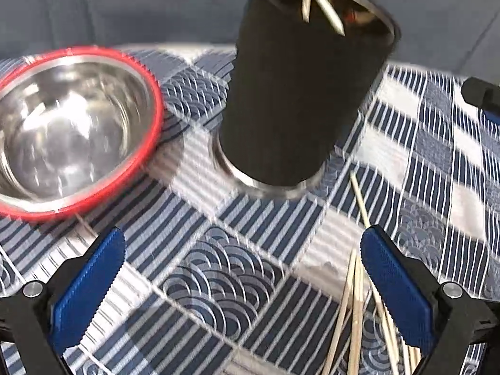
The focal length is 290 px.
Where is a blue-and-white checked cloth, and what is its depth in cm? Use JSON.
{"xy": [201, 352], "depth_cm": 16.7}
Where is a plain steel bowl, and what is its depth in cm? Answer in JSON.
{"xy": [63, 130], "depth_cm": 23.9}
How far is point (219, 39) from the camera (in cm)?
37.7
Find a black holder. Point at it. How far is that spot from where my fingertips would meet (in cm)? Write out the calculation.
Where the fingertips would meet: pixel (240, 222), depth ≈ 13.1 cm
Black holder: pixel (302, 79), depth ≈ 16.8 cm
Ahead = object depth - fingertip depth = 16.8 - 13.1 = 3.7 cm
Right of the fingertips ≈ 3.7 cm
Down from the fingertips ≈ -7.4 cm
Straight-line distance = √(ahead² + right² + down²) = √(3.7² + 3.7² + (-7.4)²) = 9.1 cm
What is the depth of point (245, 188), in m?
0.258
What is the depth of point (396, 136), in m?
0.350
